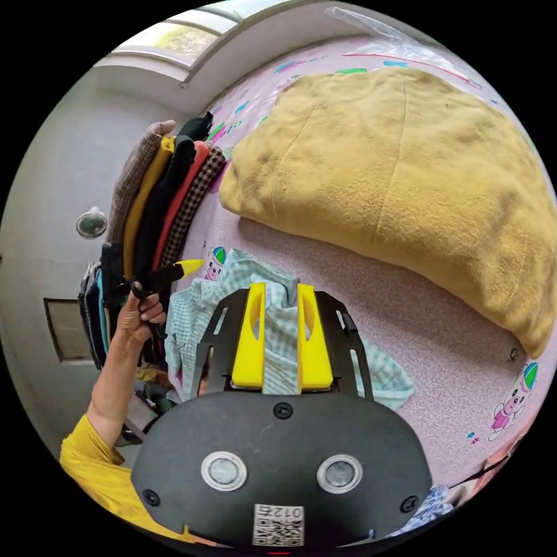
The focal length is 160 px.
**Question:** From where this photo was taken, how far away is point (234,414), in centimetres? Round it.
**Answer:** Approximately 4 centimetres.

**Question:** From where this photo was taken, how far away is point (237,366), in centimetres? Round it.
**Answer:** Approximately 6 centimetres.

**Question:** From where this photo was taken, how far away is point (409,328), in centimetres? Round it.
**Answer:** Approximately 18 centimetres.

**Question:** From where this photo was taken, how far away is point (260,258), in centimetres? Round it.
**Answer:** Approximately 35 centimetres.

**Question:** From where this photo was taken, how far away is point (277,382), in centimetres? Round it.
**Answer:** Approximately 29 centimetres.

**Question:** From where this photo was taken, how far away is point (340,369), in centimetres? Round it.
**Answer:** Approximately 6 centimetres.

